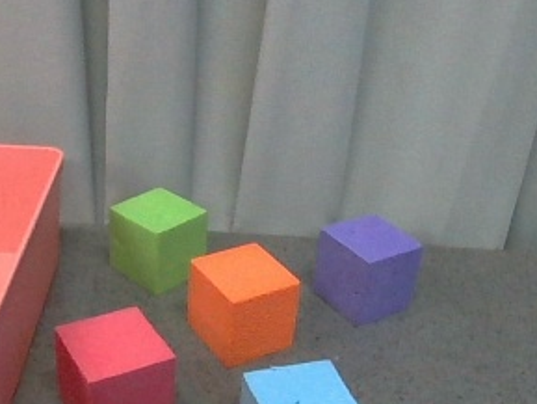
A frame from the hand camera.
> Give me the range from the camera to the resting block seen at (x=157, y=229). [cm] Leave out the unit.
59.9
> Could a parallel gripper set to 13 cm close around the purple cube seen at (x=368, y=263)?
yes
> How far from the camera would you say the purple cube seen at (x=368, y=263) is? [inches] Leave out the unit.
22.5
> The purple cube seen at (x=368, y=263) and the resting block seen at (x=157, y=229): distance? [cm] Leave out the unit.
16.9
